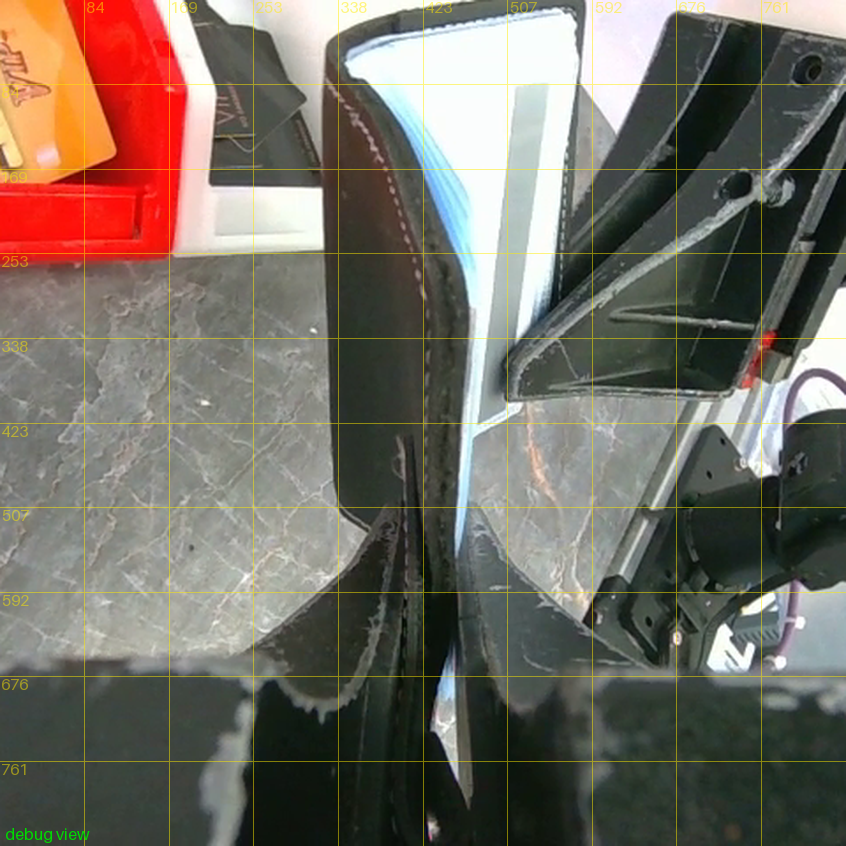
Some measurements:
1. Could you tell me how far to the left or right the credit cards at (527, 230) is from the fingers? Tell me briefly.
Maybe 22 mm right.
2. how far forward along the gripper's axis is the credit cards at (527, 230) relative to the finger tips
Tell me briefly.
Looks like 71 mm.
